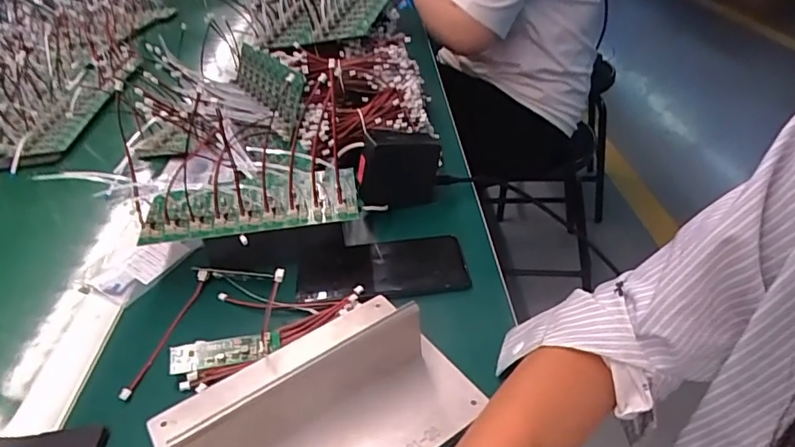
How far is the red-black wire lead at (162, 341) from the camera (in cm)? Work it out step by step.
Edges: (207, 270), (121, 401)
Physical size across the line of sight ≈ 13.4 cm
Size in the image = √((207 - 121)² + (401 - 270)²) = 157 px
Focal length ≈ 520 px
Distance = focal length · physical size / size in the image = 520 · 13.4 / 157 = 44.4 cm
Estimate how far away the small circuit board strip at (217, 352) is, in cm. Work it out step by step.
Edges: (169, 361), (279, 340)
Physical size across the line of sight ≈ 9.0 cm
Size in the image = √((279 - 169)² + (361 - 340)²) = 112 px
Distance = focal length · physical size / size in the image = 520 · 9.0 / 112 = 41.8 cm
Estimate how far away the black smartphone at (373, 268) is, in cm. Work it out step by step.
Edges: (296, 281), (464, 261)
Physical size across the line of sight ≈ 15.9 cm
Size in the image = √((464 - 296)² + (281 - 261)²) = 169 px
Distance = focal length · physical size / size in the image = 520 · 15.9 / 169 = 48.9 cm
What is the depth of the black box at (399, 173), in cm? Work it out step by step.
Edges: (357, 168), (438, 168)
Physical size across the line of sight ≈ 8.7 cm
Size in the image = 438 - 357 = 81 px
Distance = focal length · physical size / size in the image = 520 · 8.7 / 81 = 55.9 cm
